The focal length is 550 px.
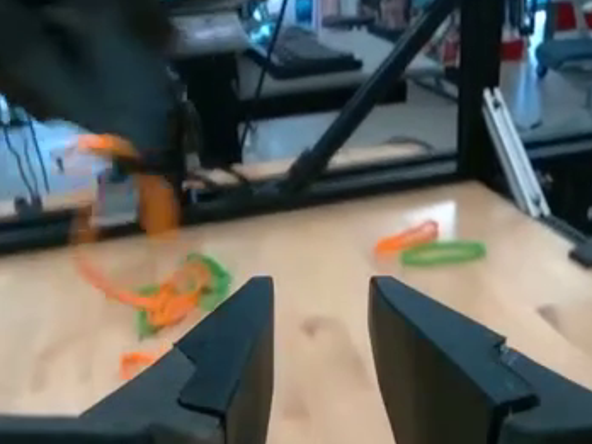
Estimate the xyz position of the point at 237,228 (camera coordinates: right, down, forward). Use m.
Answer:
(-0.063, 0.007, 0.585)

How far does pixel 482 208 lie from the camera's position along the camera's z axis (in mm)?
587

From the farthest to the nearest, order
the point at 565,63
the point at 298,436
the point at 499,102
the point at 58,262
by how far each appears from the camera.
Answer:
the point at 565,63, the point at 499,102, the point at 58,262, the point at 298,436

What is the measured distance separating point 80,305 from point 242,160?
0.518 metres

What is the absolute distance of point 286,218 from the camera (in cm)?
59.8

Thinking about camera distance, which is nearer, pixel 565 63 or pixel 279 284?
pixel 279 284

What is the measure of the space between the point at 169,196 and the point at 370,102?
0.236m

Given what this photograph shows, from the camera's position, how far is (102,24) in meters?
0.178

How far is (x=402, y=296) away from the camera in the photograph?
0.095 metres

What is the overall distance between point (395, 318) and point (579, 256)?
1.447 ft

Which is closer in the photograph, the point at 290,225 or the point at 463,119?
the point at 290,225

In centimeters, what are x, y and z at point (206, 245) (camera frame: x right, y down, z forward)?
(-9.1, 2.4, 55.6)

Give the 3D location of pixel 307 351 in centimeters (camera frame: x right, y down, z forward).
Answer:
(0.7, 9.1, 39.3)

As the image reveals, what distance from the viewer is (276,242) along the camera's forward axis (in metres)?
0.549

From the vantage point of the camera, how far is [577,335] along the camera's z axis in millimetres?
388

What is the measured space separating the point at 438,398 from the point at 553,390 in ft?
0.051

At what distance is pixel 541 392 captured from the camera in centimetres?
6.4

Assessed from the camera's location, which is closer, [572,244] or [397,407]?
[397,407]

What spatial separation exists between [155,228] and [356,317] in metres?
0.260

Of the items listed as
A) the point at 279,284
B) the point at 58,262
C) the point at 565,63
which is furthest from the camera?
the point at 565,63

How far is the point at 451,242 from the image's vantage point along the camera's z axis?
517mm

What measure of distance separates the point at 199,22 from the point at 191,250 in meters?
0.577

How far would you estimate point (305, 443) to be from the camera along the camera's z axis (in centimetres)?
31.9
